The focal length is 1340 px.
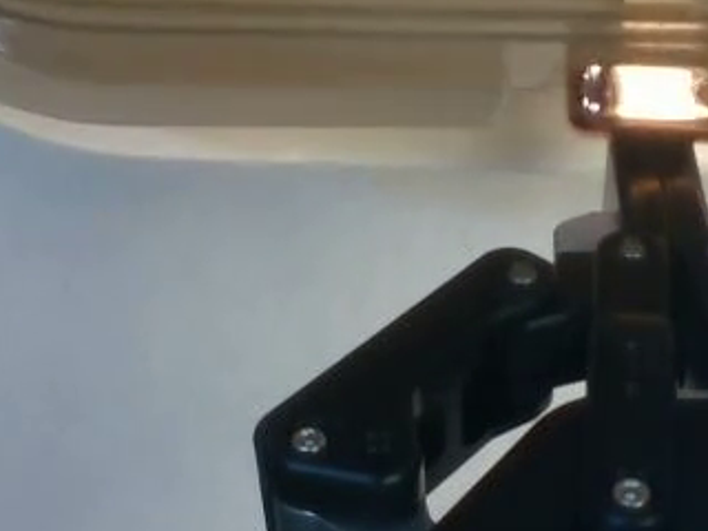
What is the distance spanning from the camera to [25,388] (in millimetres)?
500

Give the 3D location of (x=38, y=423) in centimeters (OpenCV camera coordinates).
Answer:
(-11.6, 5.9, 50.3)

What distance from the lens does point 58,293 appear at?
0.491 meters

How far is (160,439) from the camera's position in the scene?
50.2 centimetres

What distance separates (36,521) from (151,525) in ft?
0.141

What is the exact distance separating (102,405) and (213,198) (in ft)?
0.292

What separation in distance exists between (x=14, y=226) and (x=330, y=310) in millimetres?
114

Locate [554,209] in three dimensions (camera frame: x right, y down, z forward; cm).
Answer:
(7.0, -2.0, 47.0)

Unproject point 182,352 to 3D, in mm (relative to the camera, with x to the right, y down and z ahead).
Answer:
(-62, 32, 493)

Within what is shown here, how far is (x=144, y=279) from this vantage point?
0.488 metres

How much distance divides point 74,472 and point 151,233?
9.7 cm

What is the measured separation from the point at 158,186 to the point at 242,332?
5.9cm

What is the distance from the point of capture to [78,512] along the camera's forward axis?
511mm

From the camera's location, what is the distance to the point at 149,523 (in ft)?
1.673

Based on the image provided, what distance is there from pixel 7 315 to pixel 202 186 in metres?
0.086

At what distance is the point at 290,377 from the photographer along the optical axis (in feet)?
1.615

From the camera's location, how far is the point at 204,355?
0.493m

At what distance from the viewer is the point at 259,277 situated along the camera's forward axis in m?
0.484
